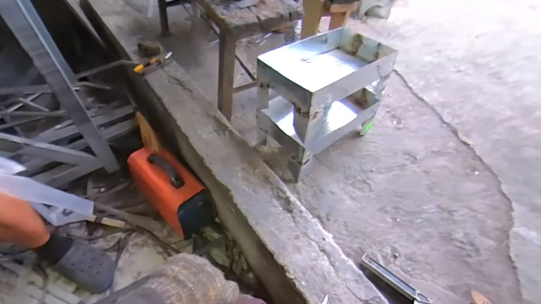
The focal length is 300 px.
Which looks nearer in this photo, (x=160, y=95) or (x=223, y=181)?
(x=223, y=181)

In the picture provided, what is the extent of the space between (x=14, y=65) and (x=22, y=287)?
958mm

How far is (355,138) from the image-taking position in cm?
108.4

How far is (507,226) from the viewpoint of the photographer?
34.20 inches

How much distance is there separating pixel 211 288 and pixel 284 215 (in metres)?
0.400

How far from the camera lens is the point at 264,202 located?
790mm

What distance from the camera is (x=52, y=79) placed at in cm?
87.2

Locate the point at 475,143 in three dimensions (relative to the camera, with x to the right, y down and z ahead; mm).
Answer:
(747, -31, 1089)

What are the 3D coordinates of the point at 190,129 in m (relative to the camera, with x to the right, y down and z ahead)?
(-0.256, -0.073, 0.957)

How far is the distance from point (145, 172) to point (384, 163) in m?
0.827

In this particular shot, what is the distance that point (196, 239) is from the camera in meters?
1.066

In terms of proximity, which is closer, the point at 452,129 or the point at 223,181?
the point at 223,181

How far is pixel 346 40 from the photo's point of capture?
3.198 ft

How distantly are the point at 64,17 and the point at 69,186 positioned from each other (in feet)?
2.740

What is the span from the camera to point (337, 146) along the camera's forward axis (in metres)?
1.052

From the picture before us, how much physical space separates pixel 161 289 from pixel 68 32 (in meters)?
1.604

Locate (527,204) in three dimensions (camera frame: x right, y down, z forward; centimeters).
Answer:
(78.8, 16.2, 91.4)

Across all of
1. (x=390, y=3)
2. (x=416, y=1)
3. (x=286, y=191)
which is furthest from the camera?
(x=416, y=1)

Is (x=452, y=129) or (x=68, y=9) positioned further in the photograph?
(x=68, y=9)

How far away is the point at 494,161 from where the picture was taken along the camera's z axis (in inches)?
41.84

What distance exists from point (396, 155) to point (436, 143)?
16.6 centimetres

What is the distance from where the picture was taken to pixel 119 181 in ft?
4.056

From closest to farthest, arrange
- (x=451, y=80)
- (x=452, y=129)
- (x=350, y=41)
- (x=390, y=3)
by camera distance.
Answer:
(x=350, y=41), (x=452, y=129), (x=451, y=80), (x=390, y=3)
